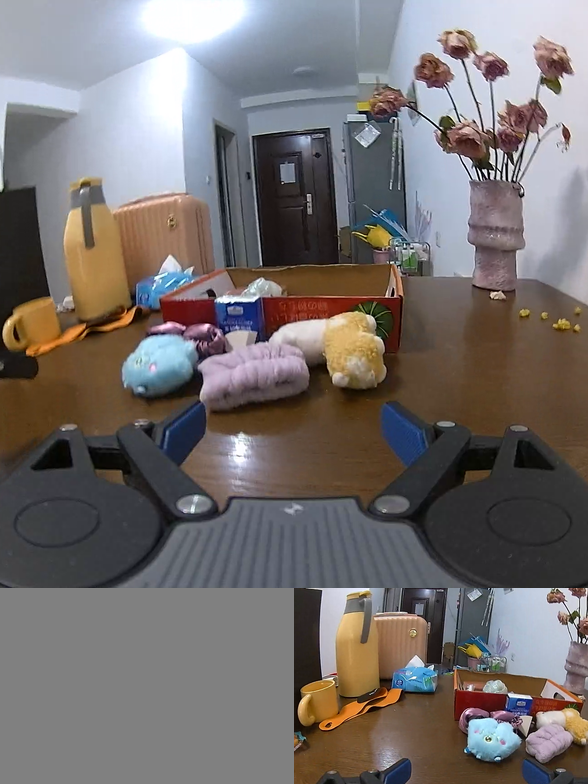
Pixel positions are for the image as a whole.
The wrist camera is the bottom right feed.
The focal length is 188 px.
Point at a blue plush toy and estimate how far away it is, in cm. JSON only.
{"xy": [492, 741], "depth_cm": 28.7}
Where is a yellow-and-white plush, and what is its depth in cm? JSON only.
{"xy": [572, 724], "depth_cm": 35.8}
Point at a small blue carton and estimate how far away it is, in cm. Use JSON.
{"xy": [518, 704], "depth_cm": 37.3}
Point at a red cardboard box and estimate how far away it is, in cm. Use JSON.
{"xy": [481, 702], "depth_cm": 39.5}
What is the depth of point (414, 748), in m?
0.30
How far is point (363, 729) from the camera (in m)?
0.34
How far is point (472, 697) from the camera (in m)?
0.39
